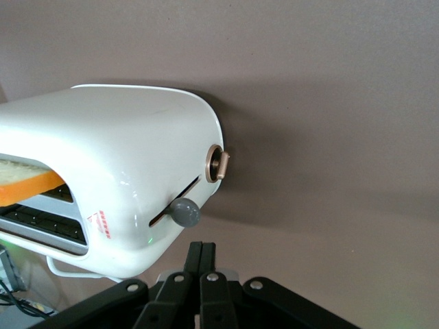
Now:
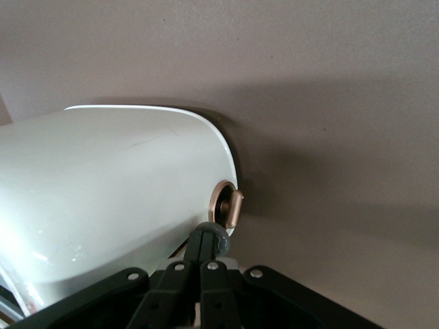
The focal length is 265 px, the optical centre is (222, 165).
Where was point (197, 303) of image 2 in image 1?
on the gripper
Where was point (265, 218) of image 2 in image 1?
[243, 177]
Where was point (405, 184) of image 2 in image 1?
[340, 147]
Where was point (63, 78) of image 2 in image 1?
[69, 60]
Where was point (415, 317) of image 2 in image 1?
[346, 242]
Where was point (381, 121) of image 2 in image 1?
[325, 103]
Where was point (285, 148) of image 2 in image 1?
[259, 122]
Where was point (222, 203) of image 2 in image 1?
[214, 161]
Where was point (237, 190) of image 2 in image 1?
[224, 152]
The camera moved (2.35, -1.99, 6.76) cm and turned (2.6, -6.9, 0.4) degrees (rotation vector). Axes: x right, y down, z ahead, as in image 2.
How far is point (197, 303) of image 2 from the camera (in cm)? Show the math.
Match in image 1: it moves with the camera, so can't triangulate
Depth ≈ 11.0 cm
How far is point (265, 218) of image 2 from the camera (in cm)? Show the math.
Match in image 1: (243, 177)
Lens distortion: small
With the camera's turn undone = (243, 177) rotated by (-2.6, 6.9, -0.4) degrees = (276, 189)
Shift in y = 189 - 218 = -29 px
Pixels from centre = 189 - 165 = 24 px
Depth = (focal length · move down - pixels from centre · move ahead) / shift = (265 · (-1.99) - 24 · 6.76) / (-29) = (-527.35 - 162.24) / (-29) = -689.59 / (-29) = 23.8 cm
